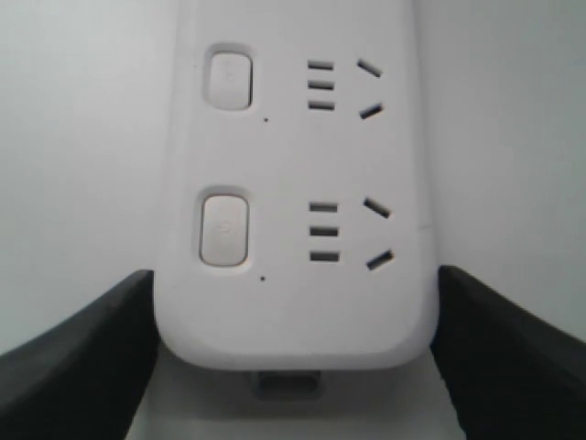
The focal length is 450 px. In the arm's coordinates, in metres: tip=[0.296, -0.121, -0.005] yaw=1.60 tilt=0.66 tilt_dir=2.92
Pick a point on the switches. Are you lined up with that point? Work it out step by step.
Switches: pixel (225, 229)
Spot straight below the gripper: (297, 319)
Error right in the picture ≈ -0.020 m
Error up in the picture ≈ 0.021 m
Picture right, in the arm's axes = (cos(yaw), sin(yaw)) = (cos(1.60), sin(1.60)) = (-0.029, 1.000)
Picture up, in the arm's axes = (-sin(yaw), cos(yaw)) = (-1.000, -0.029)
Move = error right × picture right + error up × picture up = -0.020 × (-0.029, 1.000) + 0.021 × (-1.000, -0.029) = (-0.020, -0.021) m
Target = tip + move = (0.296, -0.121) + (-0.020, -0.021) = (0.276, -0.142) m
Distance to move = √((-0.020)² + (-0.021)²) = 0.029 m
Lined up (within 0.02 m)? 0.029 ≥ 0.02, so no
